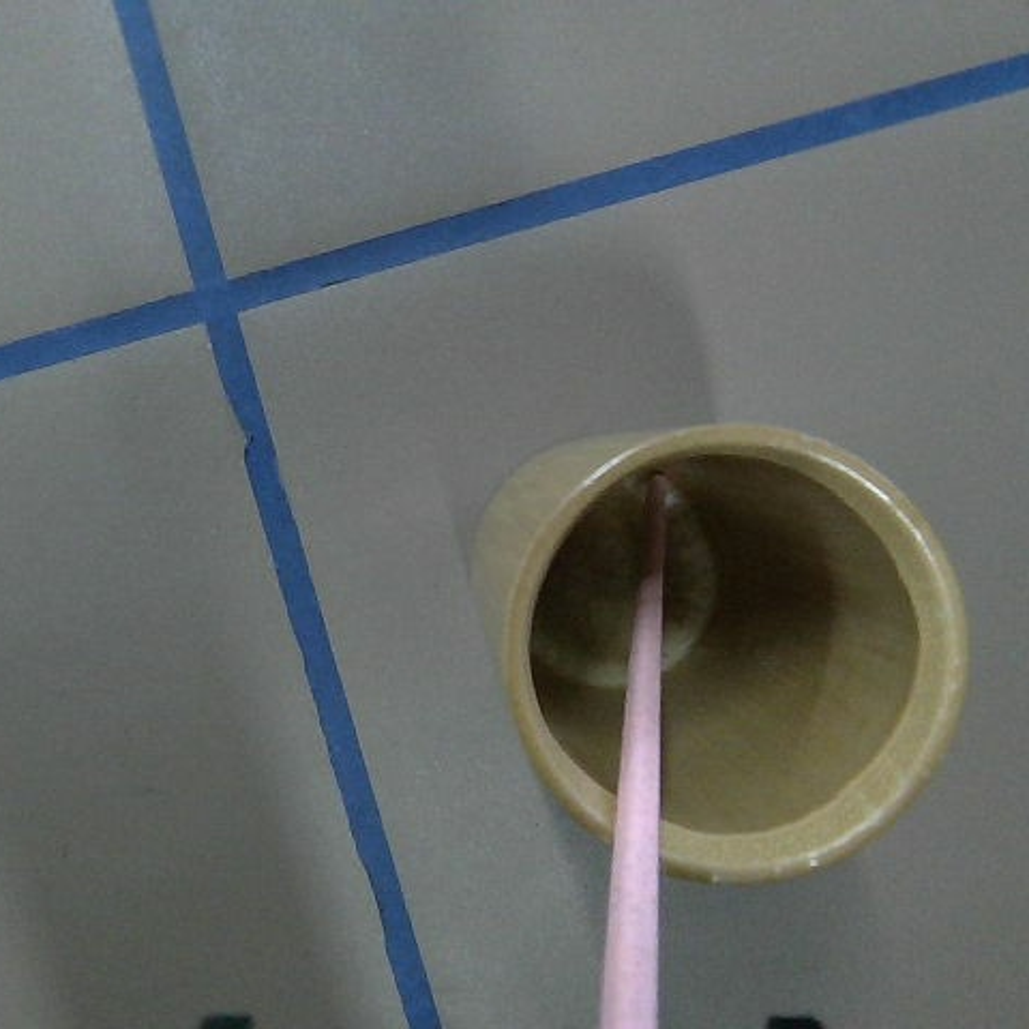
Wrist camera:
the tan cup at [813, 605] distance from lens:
22.8 cm
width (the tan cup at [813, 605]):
8.1 cm
